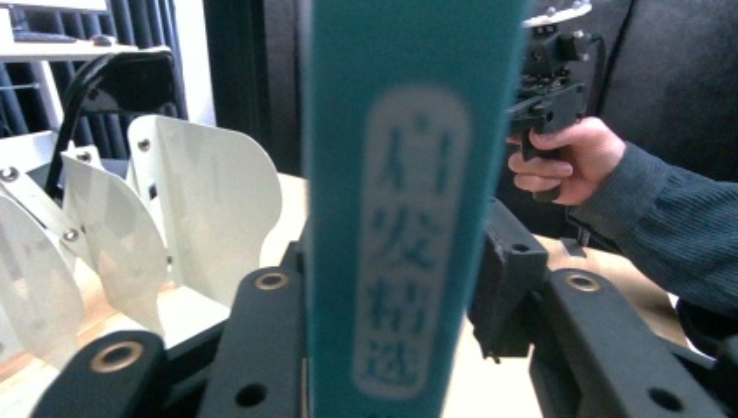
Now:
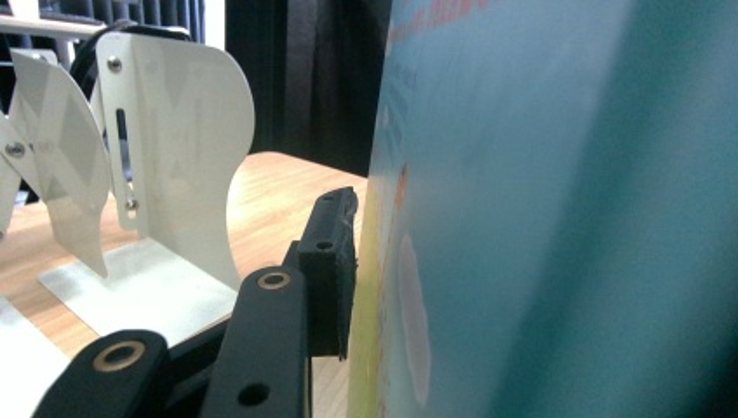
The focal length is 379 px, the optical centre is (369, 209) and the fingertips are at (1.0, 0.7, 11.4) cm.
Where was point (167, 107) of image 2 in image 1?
[190, 169]
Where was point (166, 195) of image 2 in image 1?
[196, 248]
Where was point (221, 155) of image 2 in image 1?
[243, 206]
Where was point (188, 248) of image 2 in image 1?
[223, 293]
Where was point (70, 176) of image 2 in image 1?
[117, 248]
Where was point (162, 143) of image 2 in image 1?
[188, 201]
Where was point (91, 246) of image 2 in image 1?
[147, 310]
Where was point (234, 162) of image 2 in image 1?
[261, 217]
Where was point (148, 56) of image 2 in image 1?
[171, 131]
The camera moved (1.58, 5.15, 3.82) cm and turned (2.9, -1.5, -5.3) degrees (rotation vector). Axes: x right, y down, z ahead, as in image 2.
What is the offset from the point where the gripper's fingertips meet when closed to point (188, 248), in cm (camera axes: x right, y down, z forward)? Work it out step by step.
Same point in image 1: (223, 293)
Lens distortion: small
Corrected for the turn = (223, 293) rotated by (-2.9, 1.5, 5.3) degrees = (225, 299)
Parallax in y = 299 - 248 = 51 px
Pixels from centre = 299 - 209 = 90 px
Depth = (focal length * move down - pixels from centre * move ahead) / parallax = (379 * 5.15 - 90 * 3.82) / 51 = (1951.85 - 343.8) / 51 = 1608.05 / 51 = 31.5 cm
Right of the camera = (x - centre x) * depth / focal length = (188 - 369) * 31.5 / 379 = -15.0 cm
Down from the camera = (y - centre y) * depth / focal length = (248 - 209) * 31.5 / 379 = 3.2 cm
Offset = (right, down, depth) - fingertips = (-15.0, 3.2, 31.5) - (1.0, 0.7, 11.4) = (-16.0, 2.5, 20.1) cm
Between the fingers? no
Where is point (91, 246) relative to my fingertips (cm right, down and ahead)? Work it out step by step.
Same point in image 1: (147, 310)
Lens distortion: small
Corrected for the turn = (147, 310) rotated by (-2.9, 1.5, 5.3) degrees = (148, 309)
Parallax in y = 309 - 246 = 63 px
Pixels from centre = 309 - 209 = 100 px
Depth = (focal length * move down - pixels from centre * move ahead) / parallax = (379 * 5.15 - 100 * 3.82) / 63 = (1951.85 - 382) / 63 = 1569.85 / 63 = 24.9 cm
Right of the camera ≈ -18.5 cm
Down from the camera ≈ 2.4 cm
Offset = (right, down, depth) - fingertips = (-18.5, 2.4, 24.9) - (1.0, 0.7, 11.4) = (-19.5, 1.7, 13.5) cm
Between the fingers? no
